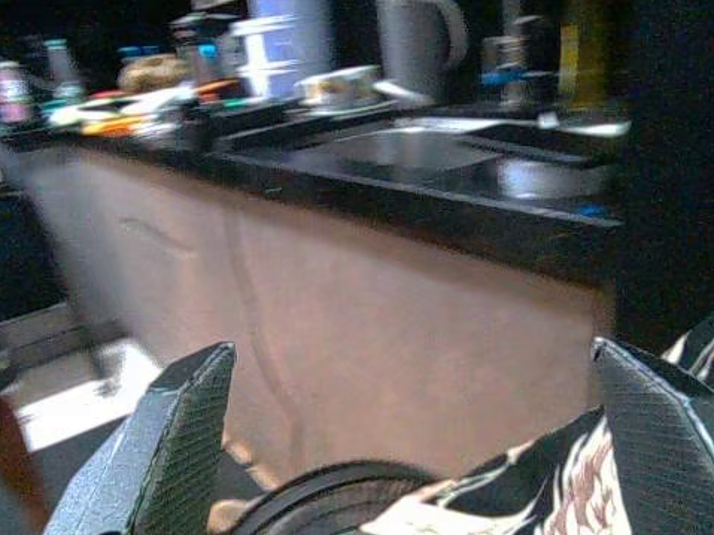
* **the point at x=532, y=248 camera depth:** 52.8 centimetres
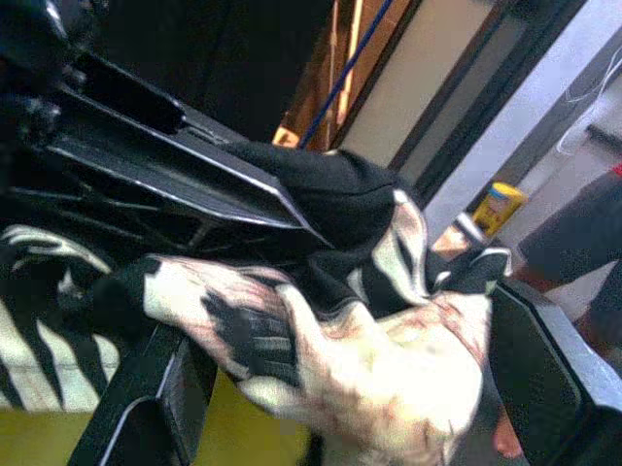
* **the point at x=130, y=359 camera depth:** 6.9 centimetres
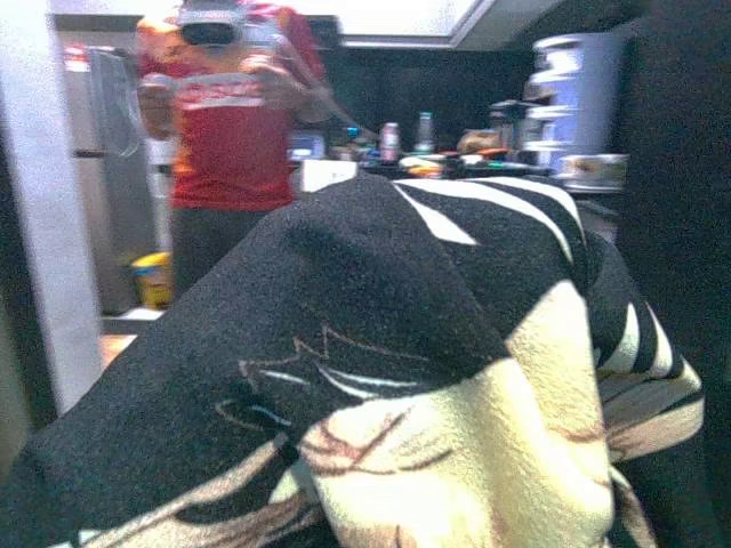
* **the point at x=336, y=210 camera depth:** 7.8 centimetres
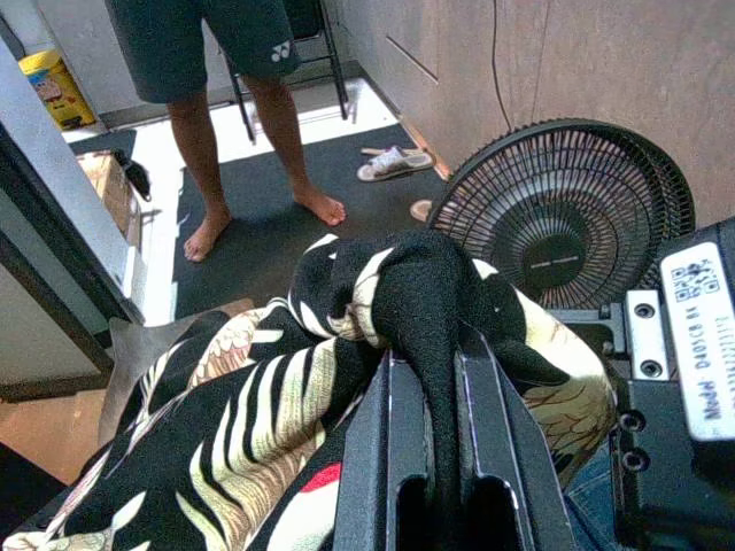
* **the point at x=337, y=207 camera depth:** 122.1 centimetres
